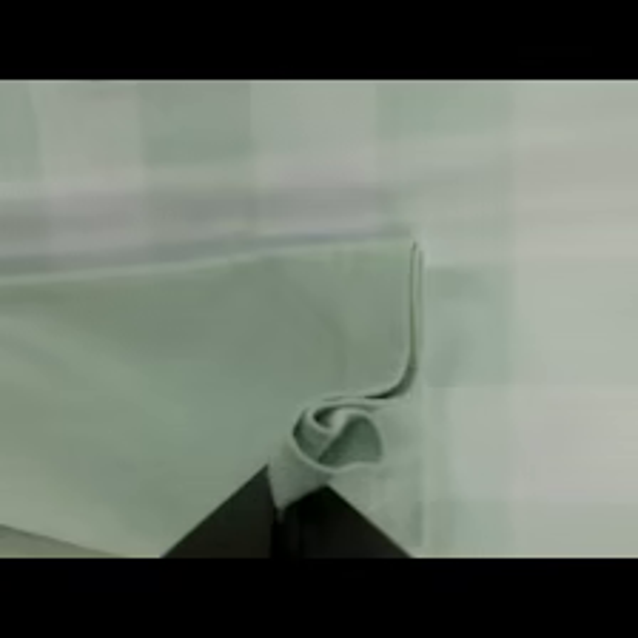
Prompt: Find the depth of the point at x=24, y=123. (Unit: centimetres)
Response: It's 23.0 centimetres away.

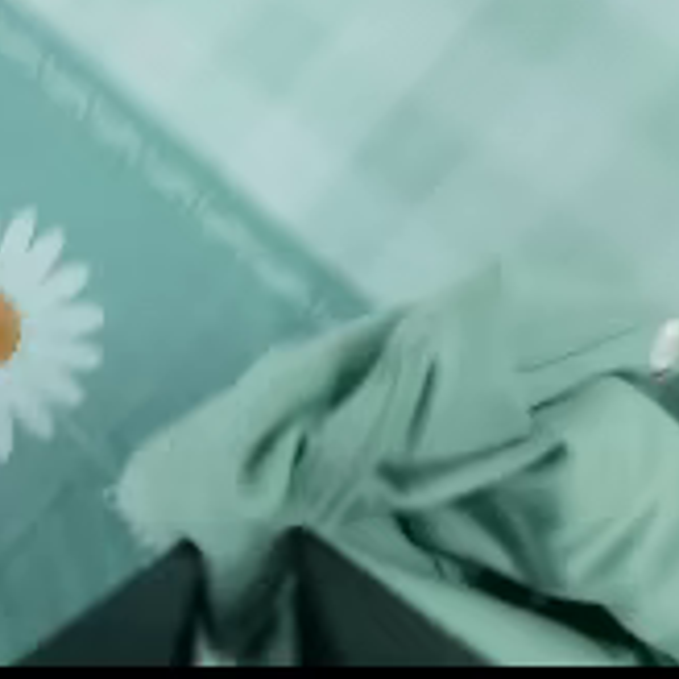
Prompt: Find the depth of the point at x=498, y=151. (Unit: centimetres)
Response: It's 38.1 centimetres away.

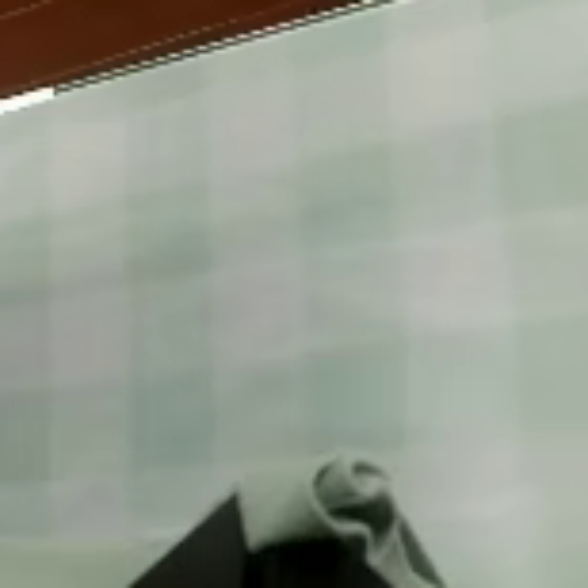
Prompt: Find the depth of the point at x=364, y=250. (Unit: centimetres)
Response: It's 33.8 centimetres away.

